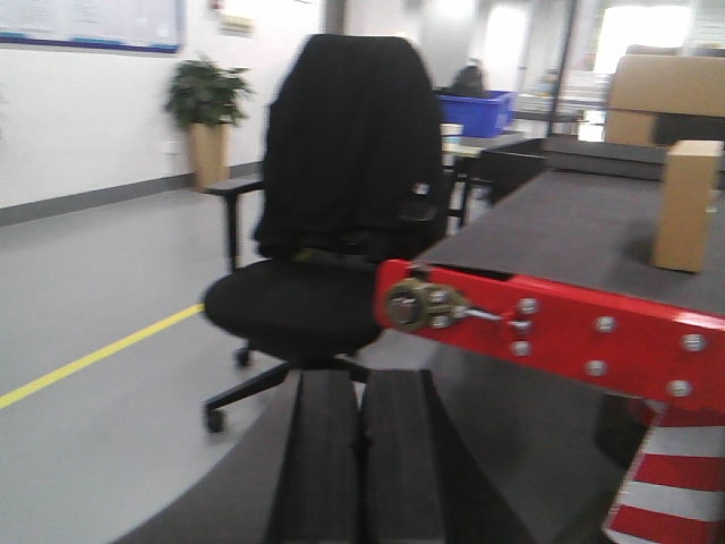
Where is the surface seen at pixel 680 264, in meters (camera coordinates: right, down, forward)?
(0.442, 0.019, 0.764)

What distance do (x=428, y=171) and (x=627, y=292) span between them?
0.870m

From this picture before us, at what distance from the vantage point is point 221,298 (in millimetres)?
1502

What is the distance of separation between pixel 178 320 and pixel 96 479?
39.60 inches

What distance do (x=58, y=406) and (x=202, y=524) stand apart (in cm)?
208.7

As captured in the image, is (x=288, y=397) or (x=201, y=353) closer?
(x=288, y=397)

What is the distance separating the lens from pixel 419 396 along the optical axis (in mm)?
99

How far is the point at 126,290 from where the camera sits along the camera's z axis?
2800mm

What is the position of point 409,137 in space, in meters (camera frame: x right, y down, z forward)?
(0.153, -0.301, 1.495)

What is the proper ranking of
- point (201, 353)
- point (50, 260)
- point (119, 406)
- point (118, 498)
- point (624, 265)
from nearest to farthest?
point (624, 265) → point (118, 498) → point (119, 406) → point (201, 353) → point (50, 260)

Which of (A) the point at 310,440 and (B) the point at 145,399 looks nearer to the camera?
(A) the point at 310,440

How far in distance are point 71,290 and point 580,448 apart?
92.93 inches

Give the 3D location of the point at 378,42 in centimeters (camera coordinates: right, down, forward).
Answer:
(7.4, -57.9, 156.2)

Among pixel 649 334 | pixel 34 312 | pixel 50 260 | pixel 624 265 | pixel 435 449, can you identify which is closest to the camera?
pixel 435 449

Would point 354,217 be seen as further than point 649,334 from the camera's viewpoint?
Yes

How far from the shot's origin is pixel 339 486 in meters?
0.083

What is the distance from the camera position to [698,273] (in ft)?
2.486

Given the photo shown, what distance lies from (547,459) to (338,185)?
3.318 feet

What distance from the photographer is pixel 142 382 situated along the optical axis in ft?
6.589

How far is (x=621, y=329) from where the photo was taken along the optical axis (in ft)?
2.003

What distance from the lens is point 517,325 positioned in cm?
64.6

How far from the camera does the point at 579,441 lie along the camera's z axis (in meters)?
1.765

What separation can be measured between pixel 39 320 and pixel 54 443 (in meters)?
0.942
